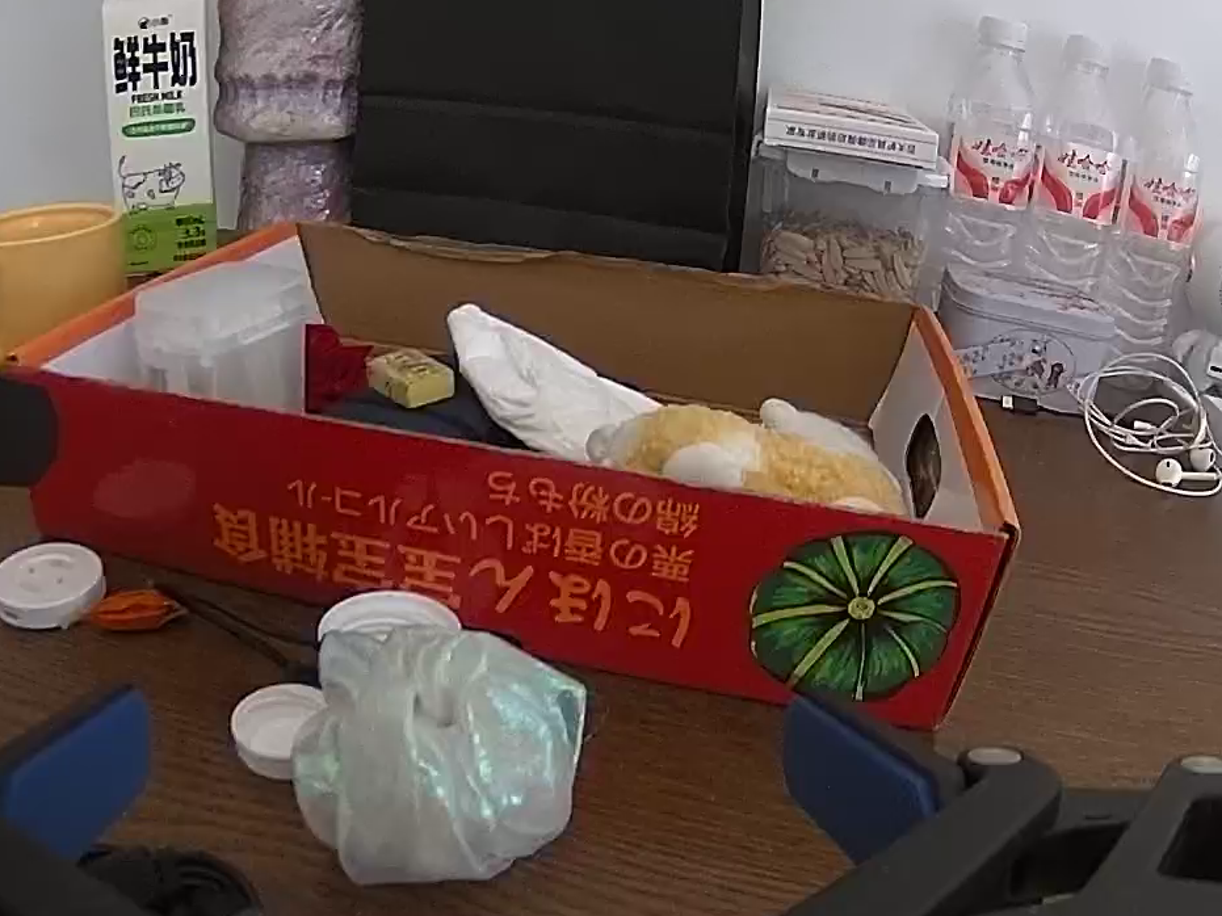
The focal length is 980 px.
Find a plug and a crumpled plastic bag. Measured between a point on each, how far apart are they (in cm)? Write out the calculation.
Plug: pixel (208, 895), depth: about 19.1 cm
Crumpled plastic bag: pixel (437, 756), depth: about 19.5 cm
Difference across the image: about 6.0 cm
Depth difference = 19.5 - 19.1 = 0.4 cm
Distance = sqrt(difference across the image^2 + depth difference^2) = sqrt(6.0^2 + 0.4^2) = 6.0 cm
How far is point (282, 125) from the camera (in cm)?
63.9
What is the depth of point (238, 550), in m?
0.315
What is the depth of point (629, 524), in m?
0.264
